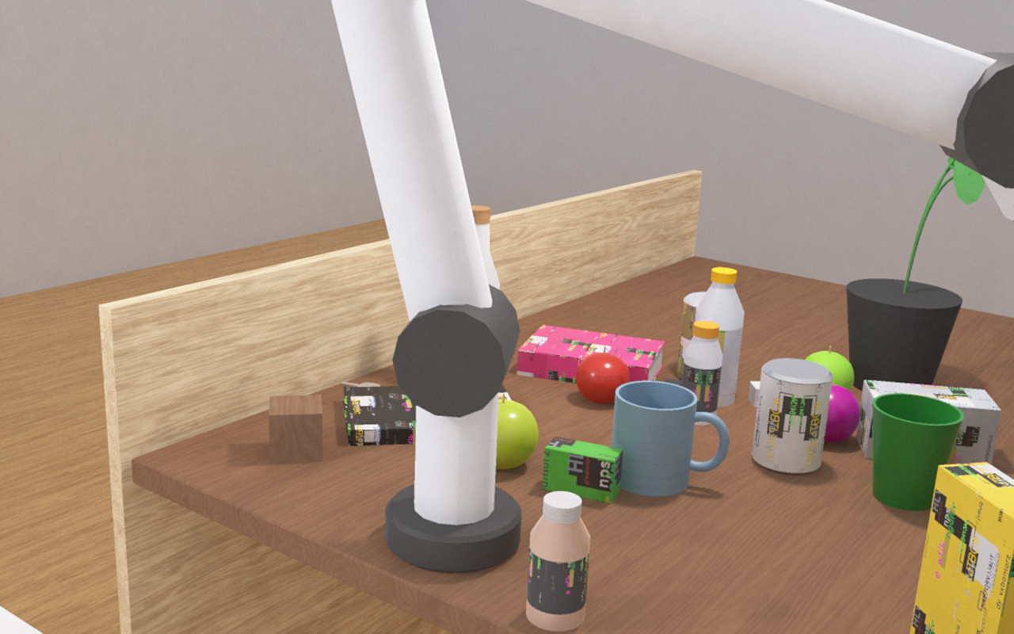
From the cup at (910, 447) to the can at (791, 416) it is 12.5 cm.
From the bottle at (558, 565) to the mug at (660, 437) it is 27.4 cm.
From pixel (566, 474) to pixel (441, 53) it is 458.0 cm.
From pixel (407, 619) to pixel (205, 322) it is 63.7 cm.
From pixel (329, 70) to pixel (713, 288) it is 394.9 cm.
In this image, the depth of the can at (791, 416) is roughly 115.4 cm.
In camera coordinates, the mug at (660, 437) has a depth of 109.5 cm.
